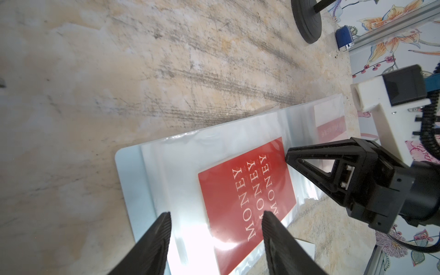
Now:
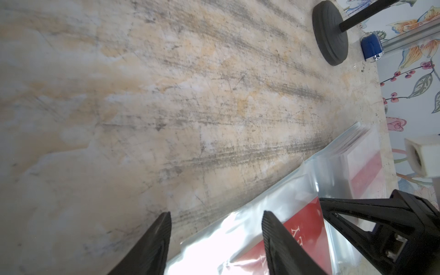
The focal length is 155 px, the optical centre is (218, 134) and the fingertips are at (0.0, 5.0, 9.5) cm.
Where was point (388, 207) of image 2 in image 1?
[341, 145]
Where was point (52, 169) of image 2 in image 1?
[73, 35]
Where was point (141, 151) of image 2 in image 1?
[142, 49]
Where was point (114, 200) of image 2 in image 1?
[119, 77]
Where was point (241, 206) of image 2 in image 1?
[222, 123]
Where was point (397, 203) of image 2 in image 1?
[348, 141]
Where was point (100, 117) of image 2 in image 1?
[110, 11]
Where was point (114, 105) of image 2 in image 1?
[121, 6]
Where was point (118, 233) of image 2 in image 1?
[122, 102]
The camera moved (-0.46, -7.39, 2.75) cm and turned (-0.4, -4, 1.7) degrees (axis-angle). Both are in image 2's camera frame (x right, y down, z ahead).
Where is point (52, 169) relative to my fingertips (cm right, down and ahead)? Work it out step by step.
Match in image 1: (73, 35)
Lens distortion: small
Without the rotation = (73, 35) rotated by (0.4, 4, -1.7) degrees = (89, 43)
Parallax in y = 43 - 169 = -126 px
Pixels from centre = 43 - 134 = -91 px
Depth = (focal length * move down - pixels from centre * move ahead) / parallax = (155 * (-7.39) - (-91) * 2.75) / (-126) = (-1145.45 - (-250.25)) / (-126) = -895.2 / (-126) = 7.1 cm
Right of the camera = (x - centre x) * depth / focal length = (52 - 218) * 7.1 / 155 = -7.6 cm
Down from the camera = (y - centre y) * depth / focal length = (169 - 134) * 7.1 / 155 = 1.6 cm
From the fingertips = (right, down, depth) - fingertips = (-7.6, 1.6, 7.1) - (0.0, 5.0, 9.5) = (-7.6, -3.4, -2.4) cm
Between the fingers? no
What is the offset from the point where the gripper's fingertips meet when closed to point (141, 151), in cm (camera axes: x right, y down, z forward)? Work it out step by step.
Match in image 1: (142, 49)
Lens distortion: small
Without the rotation = (142, 49) rotated by (0.4, 4, -1.7) degrees = (152, 52)
Parallax in y = 52 - 151 = -99 px
Pixels from centre = 52 - 134 = -82 px
Depth = (focal length * move down - pixels from centre * move ahead) / parallax = (155 * (-7.39) - (-82) * 2.75) / (-99) = (-1145.45 - (-225.5)) / (-99) = -919.95 / (-99) = 9.3 cm
Right of the camera = (x - centre x) * depth / focal length = (141 - 218) * 9.3 / 155 = -4.6 cm
Down from the camera = (y - centre y) * depth / focal length = (151 - 134) * 9.3 / 155 = 1.0 cm
From the fingertips = (right, down, depth) - fingertips = (-4.6, 1.0, 9.3) - (0.0, 5.0, 9.5) = (-4.6, -4.0, -0.2) cm
Between the fingers? no
